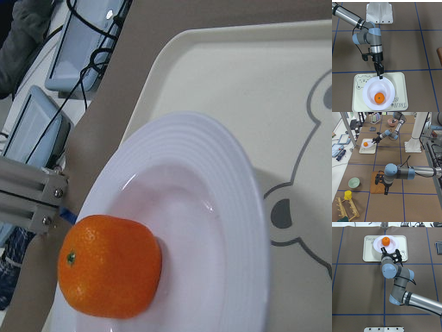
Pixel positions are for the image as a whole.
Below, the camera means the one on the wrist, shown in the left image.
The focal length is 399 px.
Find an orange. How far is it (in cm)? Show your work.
Pixel: (110, 265)
Edges: (58, 259), (159, 275)
Size in the image = √((159 − 58)² + (275 − 259)²) = 102 px
Actual size ≈ 6.4 cm
Depth = focal length × actual size ÷ size in the image = 399 × 6.4 ÷ 102 = 25.0 cm
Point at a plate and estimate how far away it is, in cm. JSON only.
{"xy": [215, 259], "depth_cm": 21.9}
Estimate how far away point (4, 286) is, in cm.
67.4
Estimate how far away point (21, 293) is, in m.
0.448
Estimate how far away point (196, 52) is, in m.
0.315
